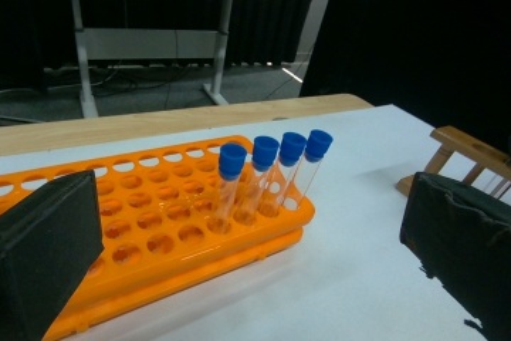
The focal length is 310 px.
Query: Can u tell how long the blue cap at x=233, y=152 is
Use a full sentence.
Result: Measured end to end, the blue cap at x=233, y=152 is approximately 0.022 m.
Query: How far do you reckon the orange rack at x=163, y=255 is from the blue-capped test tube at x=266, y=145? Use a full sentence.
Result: As the crow flies, the orange rack at x=163, y=255 to the blue-capped test tube at x=266, y=145 is 0.097 m.
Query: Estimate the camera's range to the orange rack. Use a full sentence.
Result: The distance from the camera to the orange rack is 0.201 m.
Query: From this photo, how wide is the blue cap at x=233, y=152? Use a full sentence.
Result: The blue cap at x=233, y=152 is roughly 0.014 m across.
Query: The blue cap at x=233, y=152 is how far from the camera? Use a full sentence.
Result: The z-distance from the camera to the blue cap at x=233, y=152 is 0.186 m.
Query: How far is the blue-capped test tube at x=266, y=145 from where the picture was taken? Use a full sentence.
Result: The distance between the lens and the blue-capped test tube at x=266, y=145 is 0.195 m.
